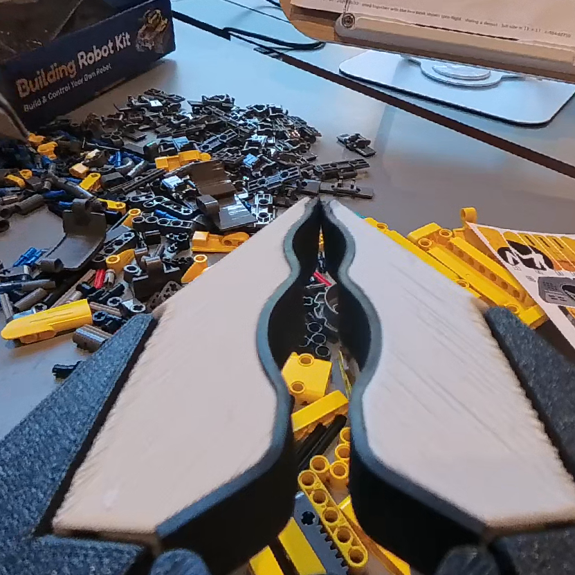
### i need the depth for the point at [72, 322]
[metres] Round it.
0.28 metres.

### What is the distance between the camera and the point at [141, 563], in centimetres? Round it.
6 centimetres.

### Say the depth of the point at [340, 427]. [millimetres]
234 millimetres.

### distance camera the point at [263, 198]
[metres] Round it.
0.36 metres.

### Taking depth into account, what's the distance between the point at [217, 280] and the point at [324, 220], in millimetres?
35 millimetres.

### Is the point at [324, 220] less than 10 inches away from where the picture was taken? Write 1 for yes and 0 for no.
1

